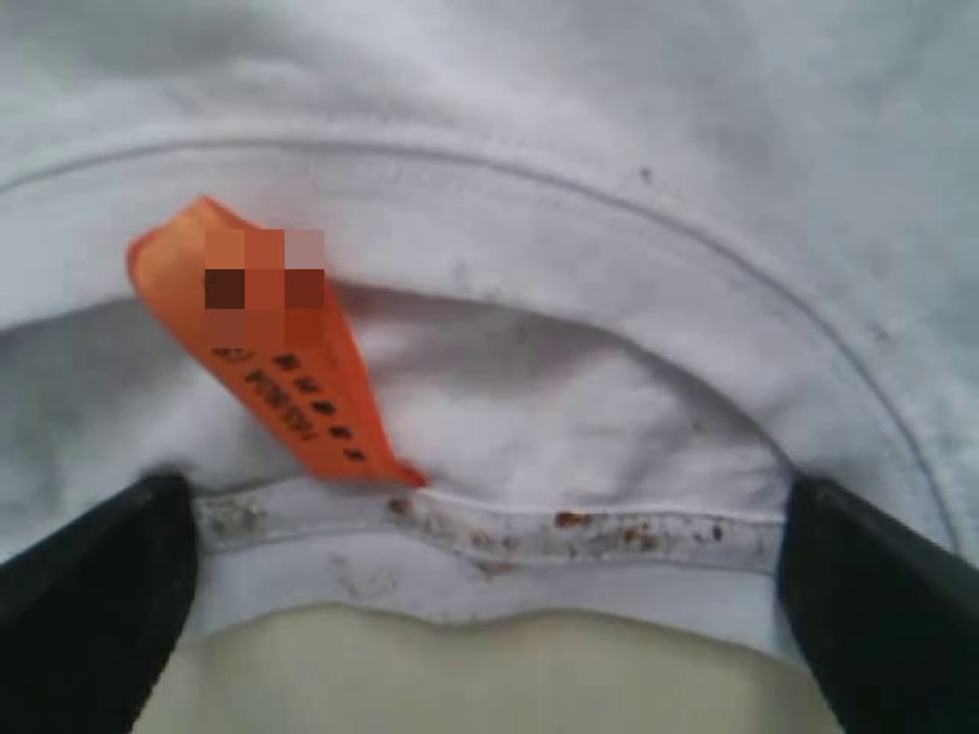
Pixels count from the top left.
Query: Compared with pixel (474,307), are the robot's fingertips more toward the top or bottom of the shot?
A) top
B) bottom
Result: B
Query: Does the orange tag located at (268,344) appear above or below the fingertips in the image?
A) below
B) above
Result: B
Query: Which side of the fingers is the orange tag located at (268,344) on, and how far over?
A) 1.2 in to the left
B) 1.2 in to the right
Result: A
